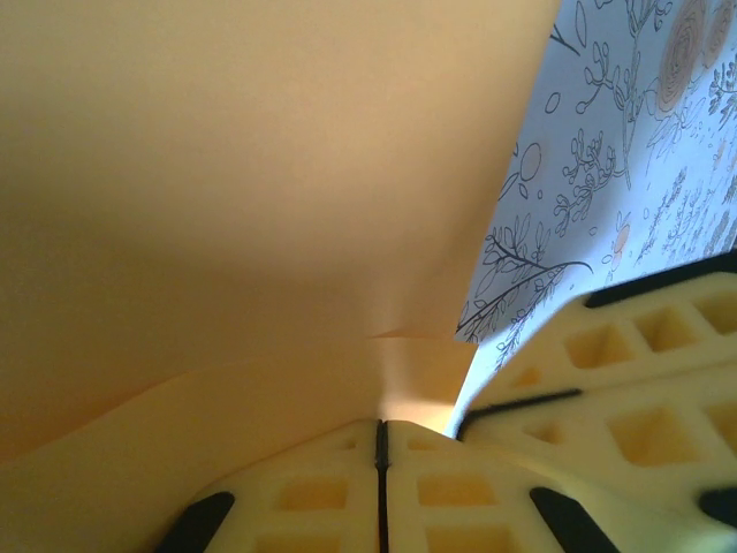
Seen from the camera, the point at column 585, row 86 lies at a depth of 11.0 centimetres.
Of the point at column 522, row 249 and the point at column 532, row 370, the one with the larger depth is the point at column 522, row 249.
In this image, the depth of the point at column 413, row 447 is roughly 7.7 centimetres.
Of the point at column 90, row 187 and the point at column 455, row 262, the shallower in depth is the point at column 90, row 187.
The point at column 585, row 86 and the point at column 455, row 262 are 5.8 centimetres apart.
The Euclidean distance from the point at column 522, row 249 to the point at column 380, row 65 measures 6.8 centimetres.
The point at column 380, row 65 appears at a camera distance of 6.3 centimetres.
